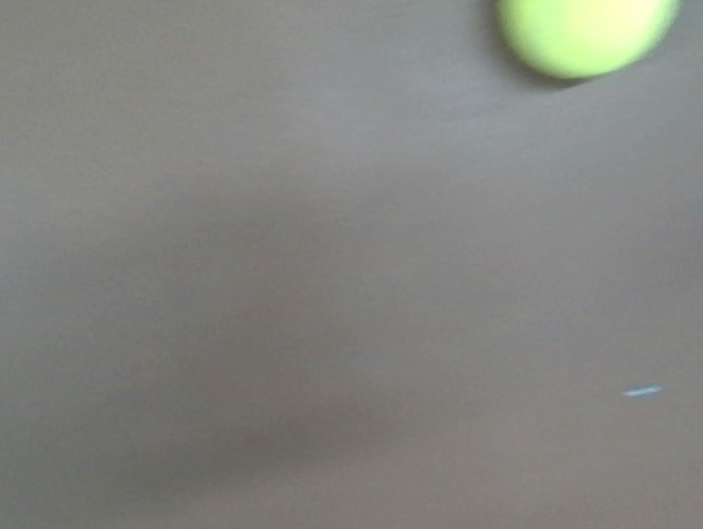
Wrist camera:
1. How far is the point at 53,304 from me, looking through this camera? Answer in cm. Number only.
39.6
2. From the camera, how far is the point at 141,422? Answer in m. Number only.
0.404
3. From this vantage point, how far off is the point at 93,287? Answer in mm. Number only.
395
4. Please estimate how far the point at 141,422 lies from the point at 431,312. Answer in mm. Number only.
164
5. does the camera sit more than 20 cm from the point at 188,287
Yes.
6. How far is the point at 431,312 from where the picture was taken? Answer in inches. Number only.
15.4
